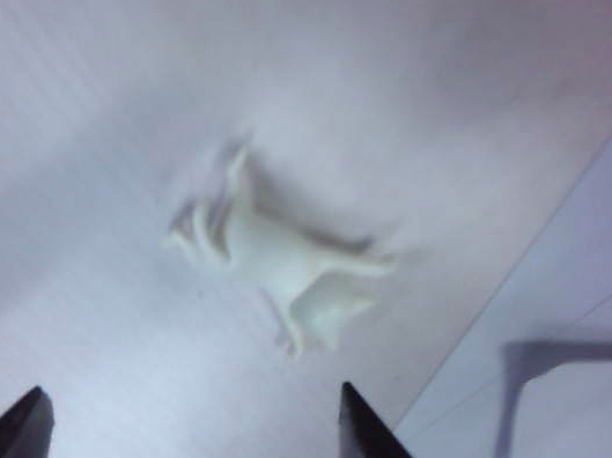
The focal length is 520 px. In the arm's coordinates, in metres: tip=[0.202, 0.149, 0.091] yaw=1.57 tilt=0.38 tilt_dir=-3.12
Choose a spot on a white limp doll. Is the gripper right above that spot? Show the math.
White limp doll: at (278, 257)
Spot straight below the gripper: (224, 272)
Offset right in the picture ≈ 0.016 m
Offset up in the picture ≈ 0.005 m
Picture right, in the arm's axes = (cos(yaw), sin(yaw)) = (cos(1.57), sin(1.57)) = (0.001, 1.000)
Picture up, in the arm's axes = (-sin(yaw), cos(yaw)) = (-1.000, 0.001)
Move = offset right × picture right + offset up × picture up = 0.016 × (0.001, 1.000) + 0.005 × (-1.000, 0.001) = (-0.005, 0.016) m
New position = tip + move = (0.202, 0.149) + (-0.005, 0.016) = (0.197, 0.165) m
Distance to move = √((-0.005)² + 0.016²) = 0.017 m
Lined up (within 0.02 m)? 0.017 < 0.02, so yes
